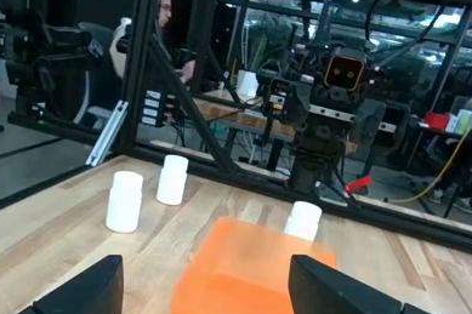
Input: Distance of the tray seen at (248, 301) from the gripper fingertips, in inches?
Output: Approximately 12.7 in.
